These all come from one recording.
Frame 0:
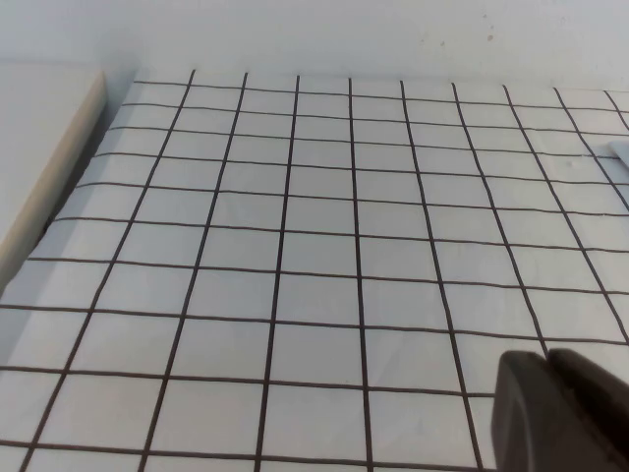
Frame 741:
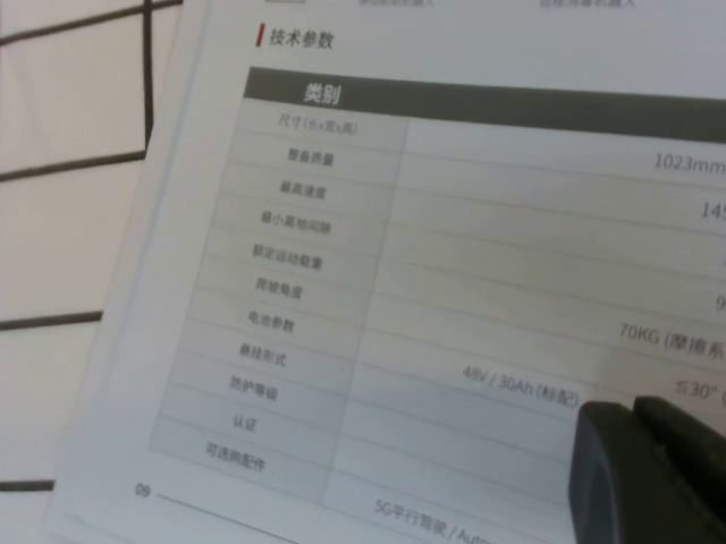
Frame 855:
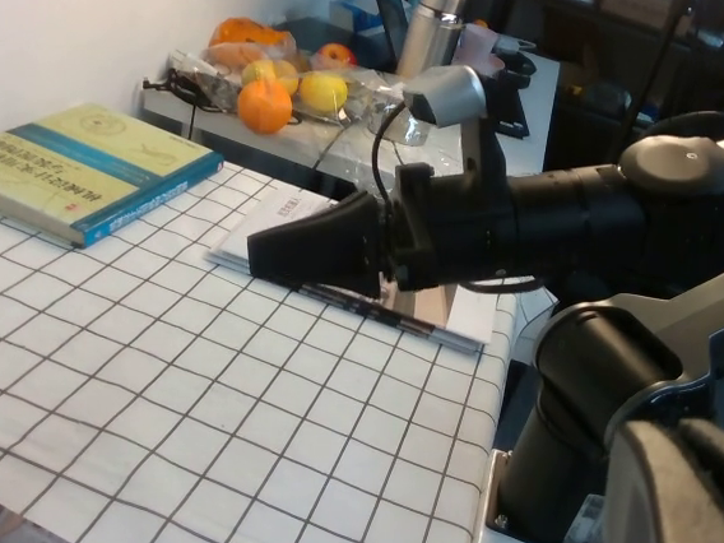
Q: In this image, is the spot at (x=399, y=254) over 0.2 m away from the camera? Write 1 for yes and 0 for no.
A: 1
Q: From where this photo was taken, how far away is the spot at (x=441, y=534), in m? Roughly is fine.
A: 0.55 m
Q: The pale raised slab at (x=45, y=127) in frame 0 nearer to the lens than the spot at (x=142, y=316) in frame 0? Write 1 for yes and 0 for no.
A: 0
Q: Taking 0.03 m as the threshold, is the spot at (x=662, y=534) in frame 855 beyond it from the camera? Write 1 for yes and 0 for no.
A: 1
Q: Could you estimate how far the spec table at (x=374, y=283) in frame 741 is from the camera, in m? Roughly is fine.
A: 0.17 m
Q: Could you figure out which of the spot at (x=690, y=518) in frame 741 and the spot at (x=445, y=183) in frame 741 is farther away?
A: The spot at (x=445, y=183) in frame 741
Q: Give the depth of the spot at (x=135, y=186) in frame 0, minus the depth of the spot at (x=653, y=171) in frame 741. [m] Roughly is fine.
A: 0.27 m
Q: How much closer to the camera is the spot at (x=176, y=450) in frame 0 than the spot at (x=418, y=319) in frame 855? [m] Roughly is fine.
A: 0.50 m
